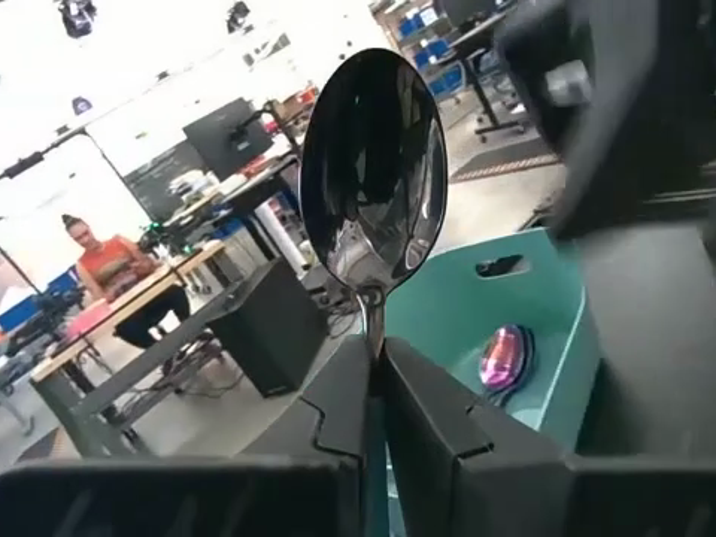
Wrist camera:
1. Guess how far the spot at pixel x=348, y=313 is from the lens.
A) 3.2 m
B) 5.5 m
A) 3.2 m
2. Find the distance between the spot at pixel x=416, y=215 and the camera. Answer in m.
0.1 m
3. Distance from camera to the spot at pixel x=242, y=55 minus distance to the spot at pixel x=27, y=205: what is it?
A) 1.1 m
B) 1.8 m
C) 5.2 m
D) 3.1 m
B) 1.8 m
4. Give me the direct distance from the spot at pixel x=191, y=322 to the spot at pixel x=242, y=55.
A) 0.4 m
B) 1.6 m
C) 3.3 m
D) 0.8 m
C) 3.3 m
5. In this picture, how far from the camera is the spot at pixel x=225, y=267?
A) 3.0 m
B) 9.3 m
C) 6.4 m
D) 4.4 m
A) 3.0 m
6. is the camera less than 6 m away from the spot at pixel x=191, y=322
A) No
B) Yes
B) Yes
7. is the spot at pixel x=190, y=316 closer than 1 m to the camera
A) No
B) Yes
A) No
